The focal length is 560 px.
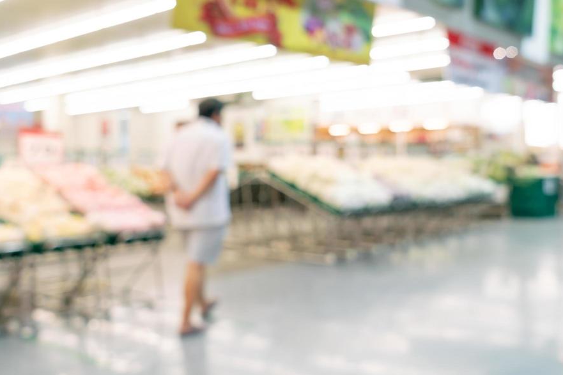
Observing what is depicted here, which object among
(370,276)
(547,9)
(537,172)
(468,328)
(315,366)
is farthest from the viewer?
(537,172)

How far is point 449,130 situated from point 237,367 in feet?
44.1

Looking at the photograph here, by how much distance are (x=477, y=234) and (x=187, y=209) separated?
7309mm

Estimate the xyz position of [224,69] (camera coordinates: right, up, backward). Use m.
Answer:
(-1.27, 2.63, -12.42)

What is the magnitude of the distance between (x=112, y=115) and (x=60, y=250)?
50.4 ft

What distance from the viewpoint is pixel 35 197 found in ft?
15.3

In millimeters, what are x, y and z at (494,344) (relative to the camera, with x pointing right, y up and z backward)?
(1442, -1060, -3908)

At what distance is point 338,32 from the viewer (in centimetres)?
597

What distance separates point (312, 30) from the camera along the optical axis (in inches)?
220

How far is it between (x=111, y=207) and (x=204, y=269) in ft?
4.08

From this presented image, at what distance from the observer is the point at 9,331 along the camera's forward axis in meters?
4.08

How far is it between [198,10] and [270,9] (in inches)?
37.7

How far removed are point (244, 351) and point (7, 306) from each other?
2.40 m

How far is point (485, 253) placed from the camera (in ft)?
25.8

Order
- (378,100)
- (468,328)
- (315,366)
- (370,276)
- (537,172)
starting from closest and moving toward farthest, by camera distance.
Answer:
(315,366) < (468,328) < (370,276) < (537,172) < (378,100)

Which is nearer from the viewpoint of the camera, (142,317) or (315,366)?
(315,366)

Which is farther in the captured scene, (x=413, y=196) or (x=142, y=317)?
(x=413, y=196)

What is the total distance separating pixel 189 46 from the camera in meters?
10.6

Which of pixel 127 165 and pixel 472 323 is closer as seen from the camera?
pixel 472 323

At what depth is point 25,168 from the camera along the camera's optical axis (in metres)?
5.01

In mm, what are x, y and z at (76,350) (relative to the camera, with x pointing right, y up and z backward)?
(-1375, -1091, -3718)

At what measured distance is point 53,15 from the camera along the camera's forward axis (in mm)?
8969

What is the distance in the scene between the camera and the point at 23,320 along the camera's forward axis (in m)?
4.09
